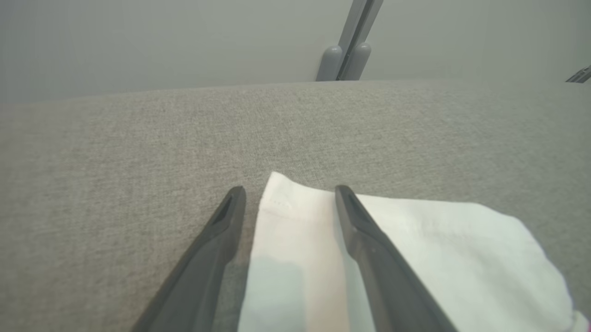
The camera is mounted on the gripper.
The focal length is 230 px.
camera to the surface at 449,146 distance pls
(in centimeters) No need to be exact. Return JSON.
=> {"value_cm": 16}
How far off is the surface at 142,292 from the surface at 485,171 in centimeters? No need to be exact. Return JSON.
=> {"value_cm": 20}
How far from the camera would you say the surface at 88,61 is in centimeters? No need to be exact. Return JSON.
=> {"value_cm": 32}
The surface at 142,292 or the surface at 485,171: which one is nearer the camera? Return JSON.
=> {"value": "surface at 142,292"}
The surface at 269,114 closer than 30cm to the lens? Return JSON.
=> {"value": true}
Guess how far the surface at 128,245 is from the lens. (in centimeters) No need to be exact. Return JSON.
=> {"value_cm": 8}
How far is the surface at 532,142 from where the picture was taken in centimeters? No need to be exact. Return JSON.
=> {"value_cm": 19}
